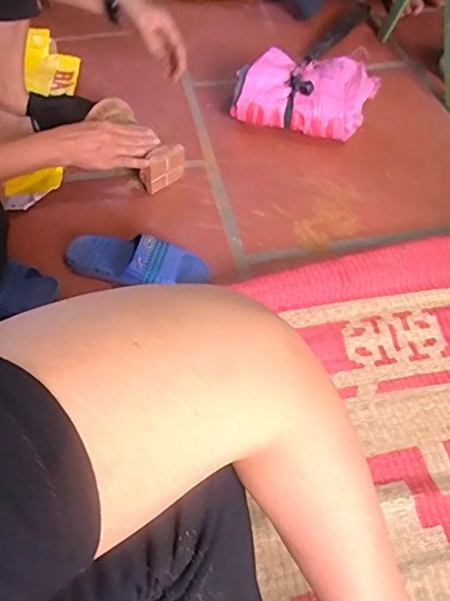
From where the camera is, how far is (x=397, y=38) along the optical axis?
1225 mm

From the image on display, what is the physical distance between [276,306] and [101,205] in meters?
0.361

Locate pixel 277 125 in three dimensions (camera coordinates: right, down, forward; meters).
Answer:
(0.097, -0.324, 0.956)

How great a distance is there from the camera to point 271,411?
211mm

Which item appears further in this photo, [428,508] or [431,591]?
[428,508]

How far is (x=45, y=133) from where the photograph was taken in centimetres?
77.6

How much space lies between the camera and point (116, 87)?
1.086 metres

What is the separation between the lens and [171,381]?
0.587ft

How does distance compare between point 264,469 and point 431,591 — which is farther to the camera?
point 431,591

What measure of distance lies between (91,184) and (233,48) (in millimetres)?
533

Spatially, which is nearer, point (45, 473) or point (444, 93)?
point (45, 473)

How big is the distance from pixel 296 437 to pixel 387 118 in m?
0.902

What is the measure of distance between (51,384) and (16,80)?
0.899 metres

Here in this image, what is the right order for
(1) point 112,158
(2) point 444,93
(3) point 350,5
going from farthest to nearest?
1. (3) point 350,5
2. (2) point 444,93
3. (1) point 112,158

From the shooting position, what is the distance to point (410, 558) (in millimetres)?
534

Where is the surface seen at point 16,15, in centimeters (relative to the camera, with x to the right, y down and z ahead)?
(-31.6, -43.1, 79.4)

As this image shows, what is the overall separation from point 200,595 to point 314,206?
71.1 centimetres

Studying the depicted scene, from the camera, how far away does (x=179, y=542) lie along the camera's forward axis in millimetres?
229

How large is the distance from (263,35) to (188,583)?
4.046 ft

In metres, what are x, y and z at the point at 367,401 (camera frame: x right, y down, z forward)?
(0.185, 0.131, 0.647)

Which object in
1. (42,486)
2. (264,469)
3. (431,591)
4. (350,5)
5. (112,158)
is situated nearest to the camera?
(42,486)

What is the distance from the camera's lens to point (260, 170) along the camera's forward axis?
93.0cm

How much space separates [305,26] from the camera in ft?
4.068
